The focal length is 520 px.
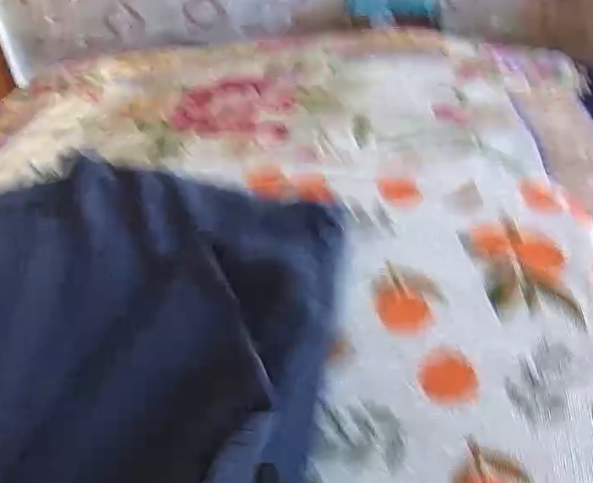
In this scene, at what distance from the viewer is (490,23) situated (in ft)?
5.710

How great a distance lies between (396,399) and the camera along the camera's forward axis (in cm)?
15.1

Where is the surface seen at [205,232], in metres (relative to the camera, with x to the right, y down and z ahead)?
(-0.034, -0.004, 0.200)

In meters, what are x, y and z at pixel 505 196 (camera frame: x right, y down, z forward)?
(0.095, -0.023, 0.228)

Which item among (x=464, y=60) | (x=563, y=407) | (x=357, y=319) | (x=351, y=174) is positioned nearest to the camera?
(x=563, y=407)

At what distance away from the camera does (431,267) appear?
0.195 m

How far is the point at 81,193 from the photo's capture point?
226mm

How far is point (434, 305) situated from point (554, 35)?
1.970 meters

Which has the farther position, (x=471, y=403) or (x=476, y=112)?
(x=476, y=112)

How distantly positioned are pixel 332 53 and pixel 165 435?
1.118 metres

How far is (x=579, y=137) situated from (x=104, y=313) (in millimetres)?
900

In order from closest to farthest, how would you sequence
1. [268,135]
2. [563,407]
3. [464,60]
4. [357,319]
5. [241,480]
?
[241,480], [563,407], [357,319], [268,135], [464,60]

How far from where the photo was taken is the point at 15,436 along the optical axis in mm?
140

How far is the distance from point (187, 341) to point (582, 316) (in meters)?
0.138

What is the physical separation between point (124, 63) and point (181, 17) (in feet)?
2.564

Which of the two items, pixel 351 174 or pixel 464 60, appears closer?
pixel 351 174

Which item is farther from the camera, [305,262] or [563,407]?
[305,262]

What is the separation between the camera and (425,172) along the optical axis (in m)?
0.245

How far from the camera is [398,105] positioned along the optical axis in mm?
919

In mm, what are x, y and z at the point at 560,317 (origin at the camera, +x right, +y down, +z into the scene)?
(95, 22, 172)

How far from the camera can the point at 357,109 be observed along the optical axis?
907 millimetres

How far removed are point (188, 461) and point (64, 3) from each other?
2.179 metres

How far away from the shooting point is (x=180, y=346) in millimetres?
158
